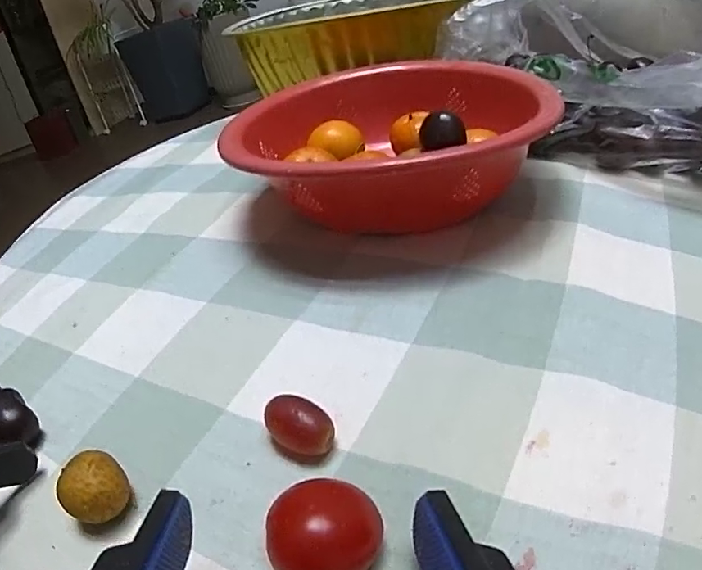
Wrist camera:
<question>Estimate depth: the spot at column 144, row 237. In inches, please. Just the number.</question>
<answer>12.8</answer>
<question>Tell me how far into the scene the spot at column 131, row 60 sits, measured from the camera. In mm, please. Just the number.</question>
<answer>2331</answer>
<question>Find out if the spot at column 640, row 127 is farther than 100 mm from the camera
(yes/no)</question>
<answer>yes</answer>
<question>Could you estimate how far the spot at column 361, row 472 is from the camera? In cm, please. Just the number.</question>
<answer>15.4</answer>
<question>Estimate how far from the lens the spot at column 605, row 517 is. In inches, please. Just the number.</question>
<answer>4.9</answer>
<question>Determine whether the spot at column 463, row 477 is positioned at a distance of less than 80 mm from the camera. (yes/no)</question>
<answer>no</answer>
